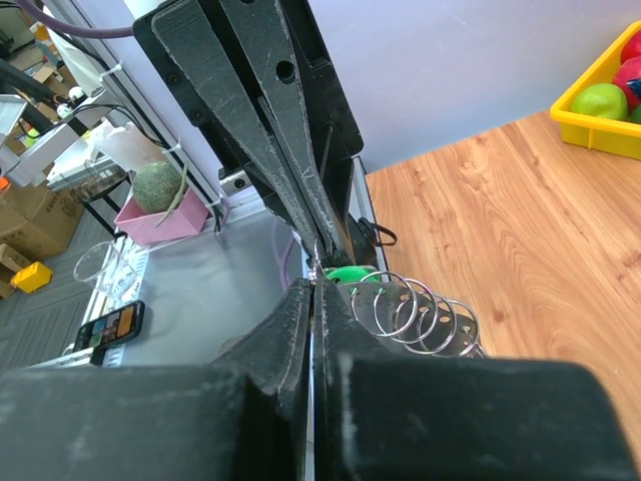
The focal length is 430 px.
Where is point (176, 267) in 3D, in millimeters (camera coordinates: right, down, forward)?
(-276, 51, 820)

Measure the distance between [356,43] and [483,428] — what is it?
72.2 cm

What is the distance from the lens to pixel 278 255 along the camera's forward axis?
735mm

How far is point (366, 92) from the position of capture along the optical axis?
73.4 cm

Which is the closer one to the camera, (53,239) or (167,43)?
(167,43)

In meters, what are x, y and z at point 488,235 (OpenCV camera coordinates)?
(0.233, -0.006, 0.601)

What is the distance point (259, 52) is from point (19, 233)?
3.053m

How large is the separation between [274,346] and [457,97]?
29.93 inches

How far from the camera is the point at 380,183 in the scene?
2.477 ft

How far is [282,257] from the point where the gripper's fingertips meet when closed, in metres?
0.579

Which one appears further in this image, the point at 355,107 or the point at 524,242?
the point at 355,107

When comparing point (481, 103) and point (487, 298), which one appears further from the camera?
point (481, 103)

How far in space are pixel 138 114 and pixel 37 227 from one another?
2.378 meters

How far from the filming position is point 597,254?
0.524m

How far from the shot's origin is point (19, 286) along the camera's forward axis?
2.516m

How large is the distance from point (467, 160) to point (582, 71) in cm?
26.0

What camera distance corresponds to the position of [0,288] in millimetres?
2605

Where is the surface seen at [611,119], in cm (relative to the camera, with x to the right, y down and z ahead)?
(39.7, -16.5, 58.7)

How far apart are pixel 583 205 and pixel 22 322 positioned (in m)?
2.793

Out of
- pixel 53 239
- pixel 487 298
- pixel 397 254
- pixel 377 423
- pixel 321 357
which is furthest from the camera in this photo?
pixel 53 239

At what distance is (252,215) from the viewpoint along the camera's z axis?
0.834m

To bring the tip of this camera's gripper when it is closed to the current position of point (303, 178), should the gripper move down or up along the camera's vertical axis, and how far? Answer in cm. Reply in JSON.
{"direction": "up", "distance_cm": 4.1}

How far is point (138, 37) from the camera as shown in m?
0.173

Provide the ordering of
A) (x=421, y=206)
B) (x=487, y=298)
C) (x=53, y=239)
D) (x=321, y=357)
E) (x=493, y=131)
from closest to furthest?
(x=321, y=357)
(x=487, y=298)
(x=421, y=206)
(x=493, y=131)
(x=53, y=239)

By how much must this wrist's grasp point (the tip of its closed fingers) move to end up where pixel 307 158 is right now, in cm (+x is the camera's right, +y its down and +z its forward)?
(0.4, -4.8, 1.6)

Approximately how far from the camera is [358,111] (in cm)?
75.8

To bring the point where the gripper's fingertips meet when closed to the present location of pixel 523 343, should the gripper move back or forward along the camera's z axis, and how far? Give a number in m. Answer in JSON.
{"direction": "forward", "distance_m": 0.341}
